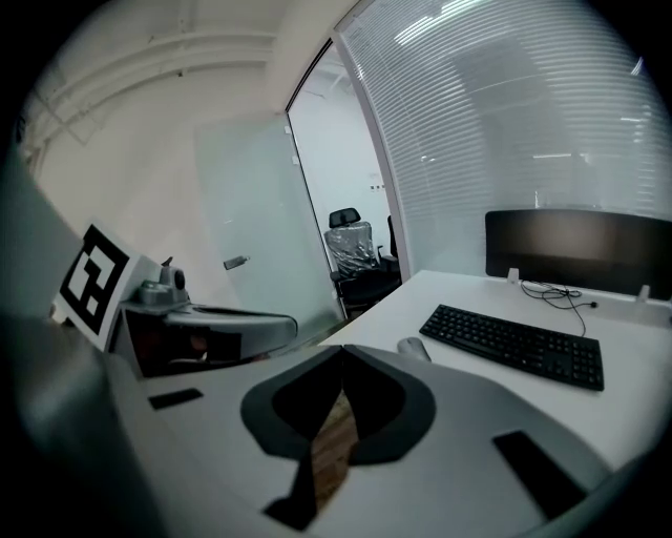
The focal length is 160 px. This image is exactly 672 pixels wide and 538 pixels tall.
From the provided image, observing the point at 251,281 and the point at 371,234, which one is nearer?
the point at 251,281

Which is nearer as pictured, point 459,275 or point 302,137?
point 459,275

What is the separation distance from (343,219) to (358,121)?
190.3cm

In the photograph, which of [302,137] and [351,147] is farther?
[351,147]

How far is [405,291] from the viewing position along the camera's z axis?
591 mm

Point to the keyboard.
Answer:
(517, 343)

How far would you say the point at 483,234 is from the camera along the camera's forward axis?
0.461 m

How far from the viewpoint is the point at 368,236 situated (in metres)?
1.651

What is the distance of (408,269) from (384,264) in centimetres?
84.4

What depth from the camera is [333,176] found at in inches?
72.75

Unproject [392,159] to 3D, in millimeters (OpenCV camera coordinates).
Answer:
(252, -531, 661)

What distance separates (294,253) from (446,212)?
1.237 meters

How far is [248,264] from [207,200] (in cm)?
64.7

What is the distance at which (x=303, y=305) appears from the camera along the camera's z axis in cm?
154.7

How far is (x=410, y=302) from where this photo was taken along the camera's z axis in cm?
51.4

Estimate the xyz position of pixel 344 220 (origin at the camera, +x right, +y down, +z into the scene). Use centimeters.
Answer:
(4.9, -52.1, 167.4)

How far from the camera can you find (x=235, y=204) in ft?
3.701

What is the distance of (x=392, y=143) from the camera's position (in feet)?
2.038
